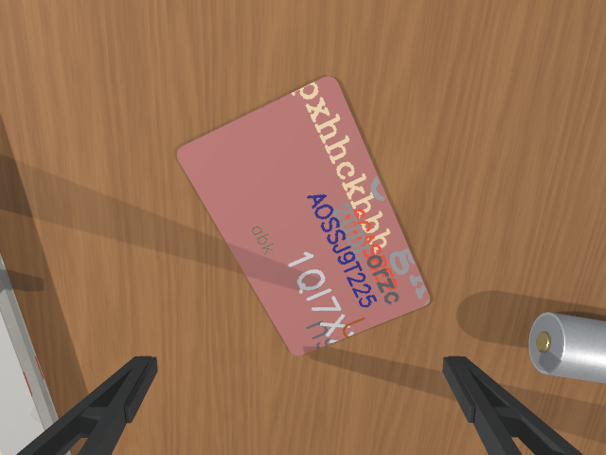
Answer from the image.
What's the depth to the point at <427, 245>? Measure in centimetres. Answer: Approximately 17.0 cm.
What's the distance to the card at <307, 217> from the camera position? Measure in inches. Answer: About 6.5 in.
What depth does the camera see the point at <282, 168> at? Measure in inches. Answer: Estimated at 6.2 in.
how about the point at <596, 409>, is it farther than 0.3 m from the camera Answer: no
